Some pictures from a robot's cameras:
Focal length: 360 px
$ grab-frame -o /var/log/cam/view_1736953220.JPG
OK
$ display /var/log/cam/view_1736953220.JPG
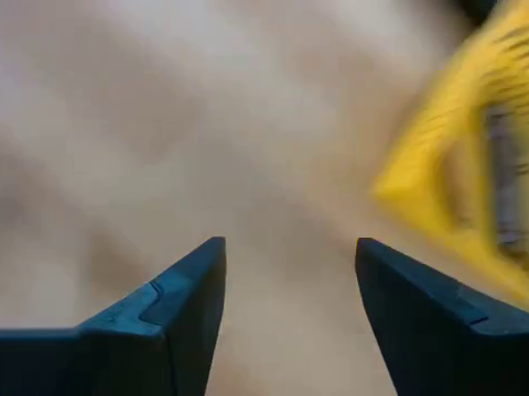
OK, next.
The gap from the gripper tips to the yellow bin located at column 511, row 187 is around 6 in.
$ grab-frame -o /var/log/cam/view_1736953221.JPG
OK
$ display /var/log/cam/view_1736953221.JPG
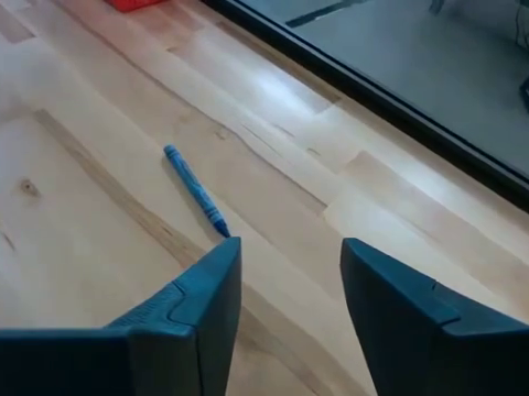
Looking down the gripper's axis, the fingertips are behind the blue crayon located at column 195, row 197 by 6 in.
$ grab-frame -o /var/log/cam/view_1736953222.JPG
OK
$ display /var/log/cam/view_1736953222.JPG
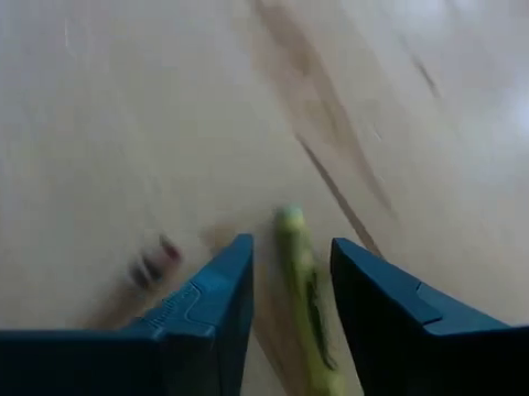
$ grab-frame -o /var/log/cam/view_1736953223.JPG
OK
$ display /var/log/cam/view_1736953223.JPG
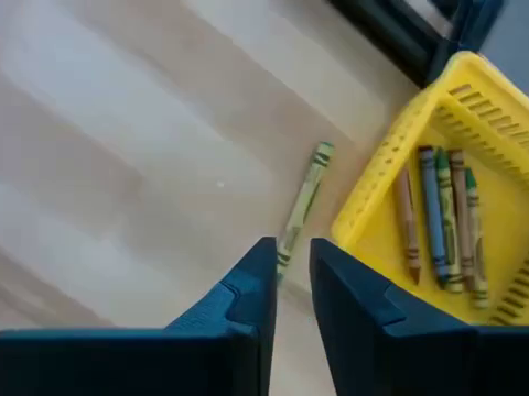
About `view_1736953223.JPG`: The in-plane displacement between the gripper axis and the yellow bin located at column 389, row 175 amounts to 2 in right and 0 in up.
